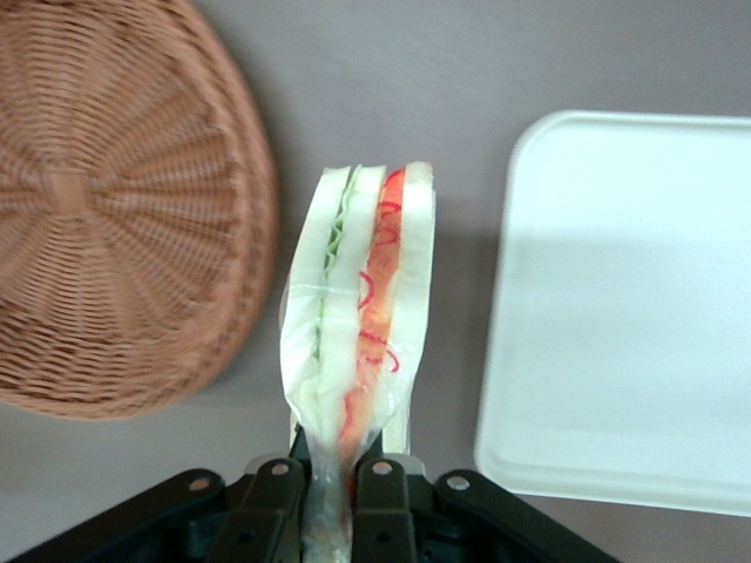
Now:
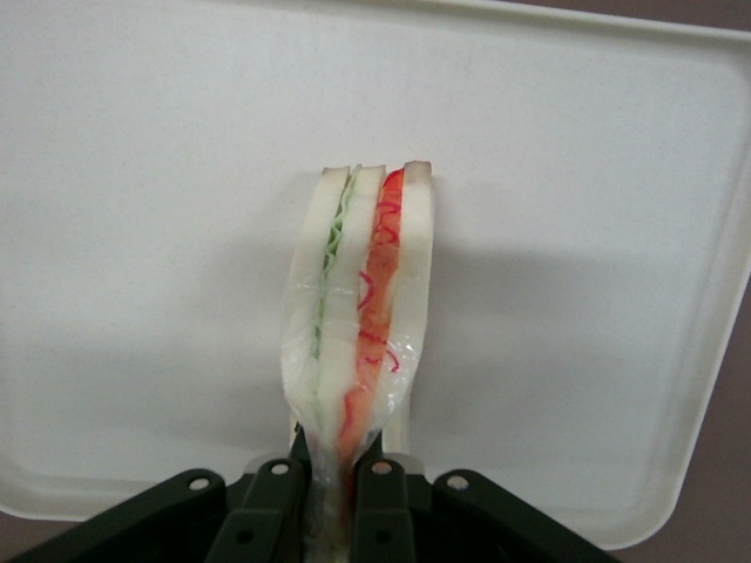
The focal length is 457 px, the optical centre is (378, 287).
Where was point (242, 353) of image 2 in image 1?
[688, 378]
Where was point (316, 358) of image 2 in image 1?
moved
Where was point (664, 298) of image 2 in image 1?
out of view
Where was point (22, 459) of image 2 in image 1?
[505, 450]
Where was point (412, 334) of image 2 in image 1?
moved
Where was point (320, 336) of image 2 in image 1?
moved
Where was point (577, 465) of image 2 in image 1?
out of view
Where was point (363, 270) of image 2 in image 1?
moved
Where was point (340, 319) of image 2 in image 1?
moved
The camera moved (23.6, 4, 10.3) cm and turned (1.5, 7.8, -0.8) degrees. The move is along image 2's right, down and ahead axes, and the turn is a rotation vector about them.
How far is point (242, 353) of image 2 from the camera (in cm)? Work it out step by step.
In image 1: (688, 378)
Lens distortion: small
Without the rotation = (688, 378) rotated by (-1.5, -7.8, 0.8) degrees = (604, 387)
Parallax in x = 604 - 242 = 362 px
Pixels from centre = 604 - 378 = 226 px
Depth = (focal length * move right - pixels from centre * move ahead) / parallax = (457 * 23.6 - 226 * 10.3) / 362 = (10785.2 - 2327.8) / 362 = 8457.4 / 362 = 23.4 cm
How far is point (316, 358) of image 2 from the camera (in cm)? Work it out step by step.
In image 1: it moved, so can't triangulate
Estimated depth: about 12.9 cm
